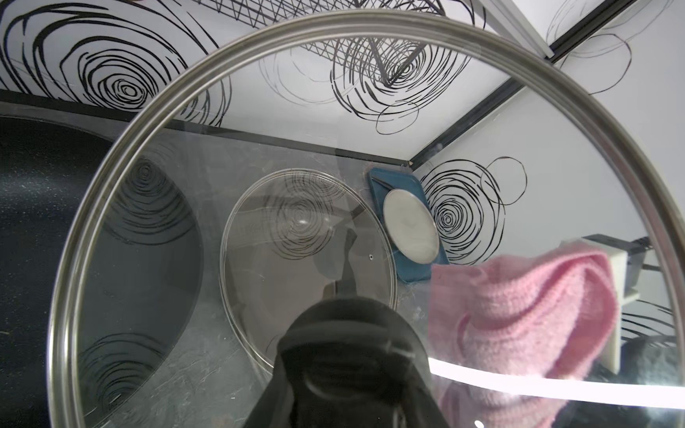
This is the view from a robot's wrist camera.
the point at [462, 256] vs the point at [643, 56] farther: the point at [462, 256]
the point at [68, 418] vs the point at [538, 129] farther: the point at [538, 129]
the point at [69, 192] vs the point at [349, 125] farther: the point at [349, 125]
